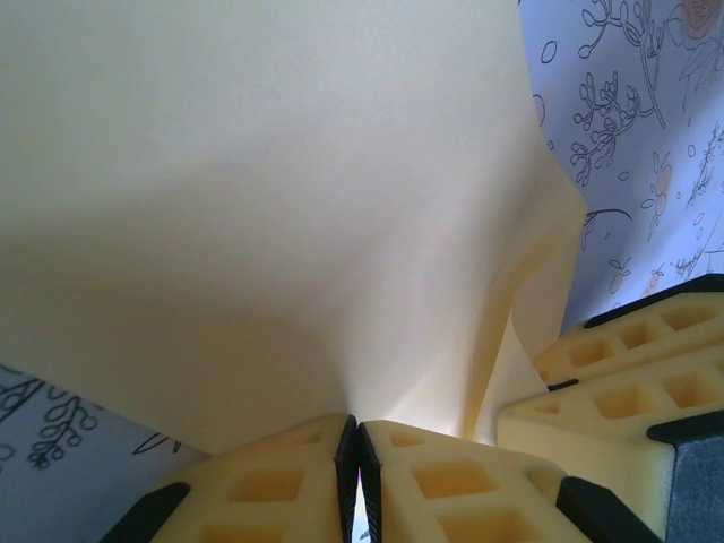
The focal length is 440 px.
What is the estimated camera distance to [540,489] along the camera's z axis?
61 mm

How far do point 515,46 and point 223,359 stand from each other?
3.26 inches

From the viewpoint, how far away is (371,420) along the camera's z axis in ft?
0.288

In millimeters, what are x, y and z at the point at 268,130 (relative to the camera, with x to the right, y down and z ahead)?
(-14, -20, 63)

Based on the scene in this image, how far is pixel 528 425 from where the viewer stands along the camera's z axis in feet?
0.329

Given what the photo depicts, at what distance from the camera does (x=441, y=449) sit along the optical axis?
0.073 metres

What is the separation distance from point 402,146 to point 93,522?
3.04 inches

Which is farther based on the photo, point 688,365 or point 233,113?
point 688,365

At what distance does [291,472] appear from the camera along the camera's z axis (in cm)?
6.8

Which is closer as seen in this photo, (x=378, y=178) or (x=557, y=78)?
(x=378, y=178)

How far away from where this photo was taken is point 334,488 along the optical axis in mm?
64

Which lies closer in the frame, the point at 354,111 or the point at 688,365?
the point at 354,111

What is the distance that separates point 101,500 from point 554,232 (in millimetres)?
113

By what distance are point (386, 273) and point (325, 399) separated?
0.090 ft

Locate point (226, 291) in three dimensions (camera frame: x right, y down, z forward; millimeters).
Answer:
(-21, 3, 66)

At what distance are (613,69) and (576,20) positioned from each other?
0.97 inches

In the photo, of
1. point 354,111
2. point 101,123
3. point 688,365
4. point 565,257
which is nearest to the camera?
point 101,123

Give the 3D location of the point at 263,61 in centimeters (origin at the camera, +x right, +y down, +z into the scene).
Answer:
(-1.4, -2.9, 6.0)

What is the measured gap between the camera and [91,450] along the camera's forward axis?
62 millimetres

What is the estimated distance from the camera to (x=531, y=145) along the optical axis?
0.335 ft

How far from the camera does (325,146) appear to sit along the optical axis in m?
0.070

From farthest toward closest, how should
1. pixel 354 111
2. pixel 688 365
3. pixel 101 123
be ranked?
1. pixel 688 365
2. pixel 354 111
3. pixel 101 123

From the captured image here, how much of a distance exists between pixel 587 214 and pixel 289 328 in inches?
4.05
